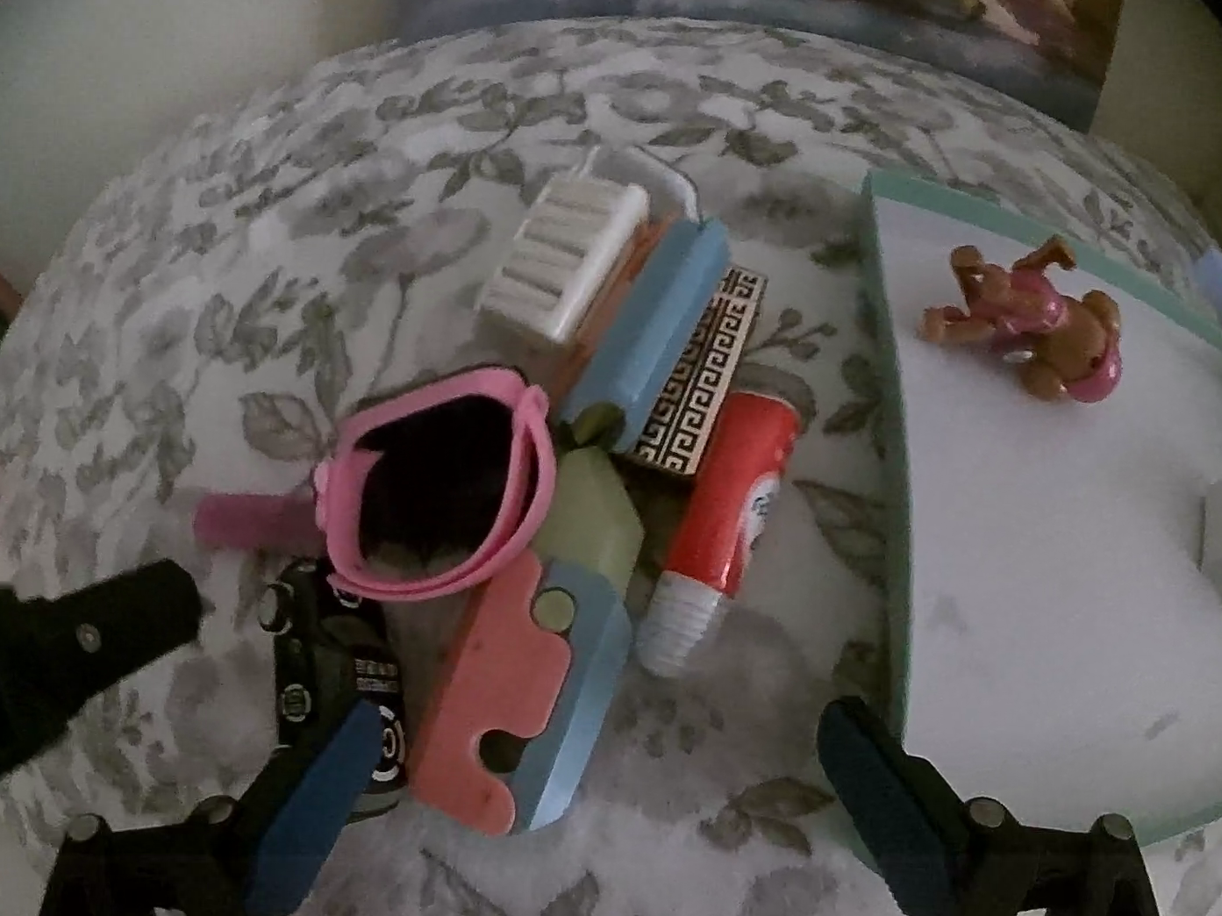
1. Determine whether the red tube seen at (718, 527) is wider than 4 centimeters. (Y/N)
N
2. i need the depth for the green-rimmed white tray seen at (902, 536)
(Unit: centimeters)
11.9 centimeters
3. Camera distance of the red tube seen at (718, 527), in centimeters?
12.6 centimeters
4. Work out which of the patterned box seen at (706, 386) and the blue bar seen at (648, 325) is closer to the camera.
the blue bar
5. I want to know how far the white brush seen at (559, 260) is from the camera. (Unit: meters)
0.128 meters
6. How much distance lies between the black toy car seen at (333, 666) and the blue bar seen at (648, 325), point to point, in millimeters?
113 millimeters
